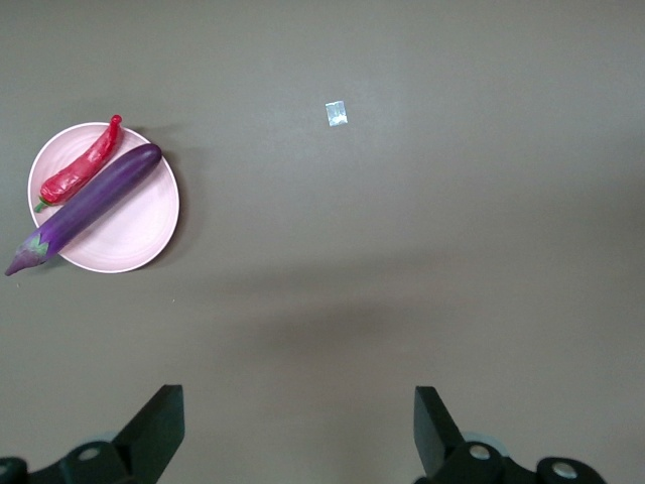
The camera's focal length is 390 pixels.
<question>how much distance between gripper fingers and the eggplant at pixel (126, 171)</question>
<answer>0.437 metres from the fingertips.</answer>
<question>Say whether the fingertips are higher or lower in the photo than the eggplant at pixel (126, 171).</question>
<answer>The fingertips are lower in the photo.</answer>
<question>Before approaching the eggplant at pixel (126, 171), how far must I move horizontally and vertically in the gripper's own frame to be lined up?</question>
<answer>Move the gripper 0.243 metres left and 0.127 metres up.</answer>
